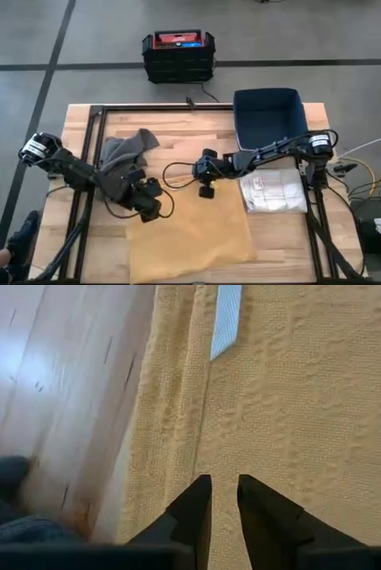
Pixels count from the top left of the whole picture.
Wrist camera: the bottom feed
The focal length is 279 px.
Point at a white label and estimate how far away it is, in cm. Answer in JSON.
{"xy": [225, 317], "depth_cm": 16.3}
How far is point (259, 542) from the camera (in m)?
0.079
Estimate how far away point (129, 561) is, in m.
0.035
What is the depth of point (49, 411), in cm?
18.7
